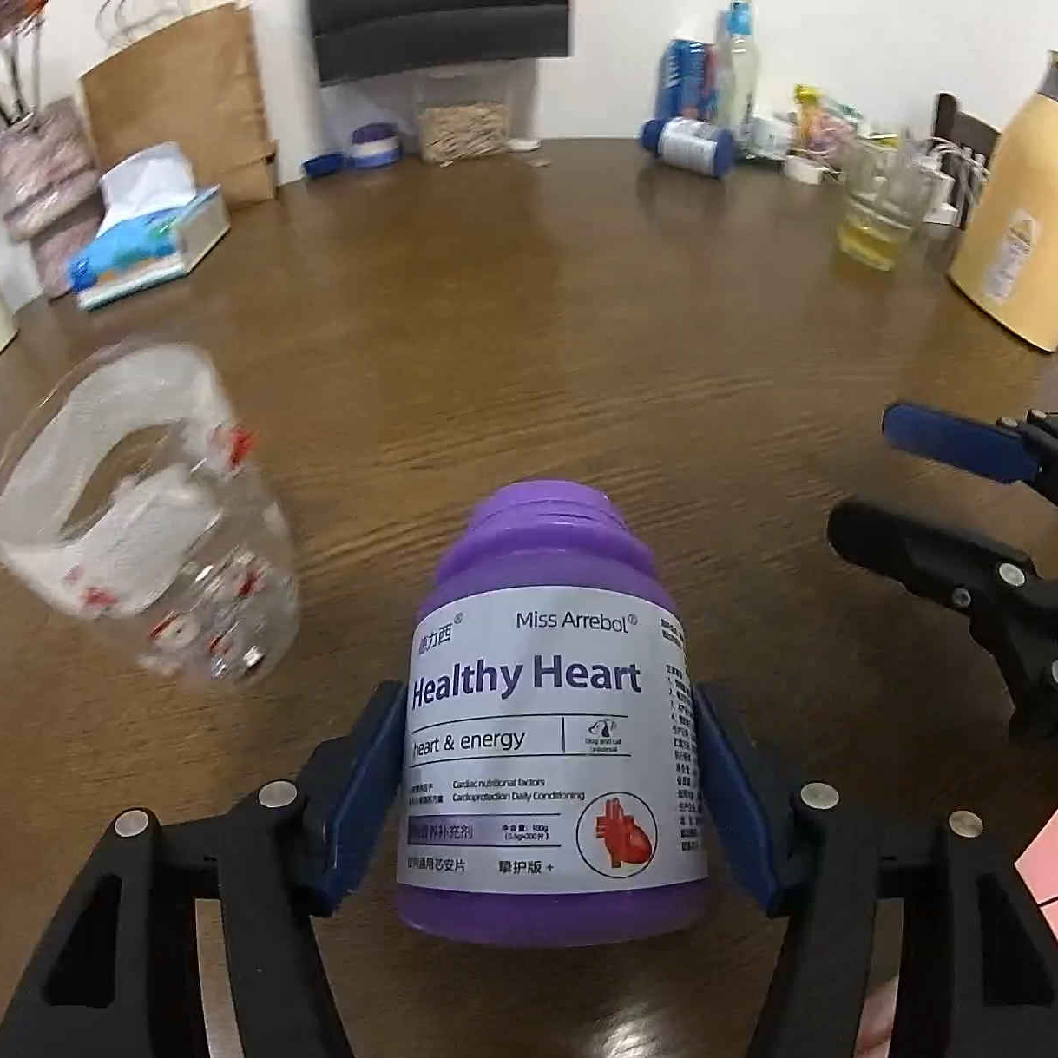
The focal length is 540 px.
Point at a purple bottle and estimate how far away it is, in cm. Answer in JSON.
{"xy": [548, 781], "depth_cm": 7.9}
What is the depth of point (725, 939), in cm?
11.0
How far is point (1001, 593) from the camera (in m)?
0.08
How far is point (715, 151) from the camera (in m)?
0.42
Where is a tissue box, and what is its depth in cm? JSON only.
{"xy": [192, 233], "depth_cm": 31.9}
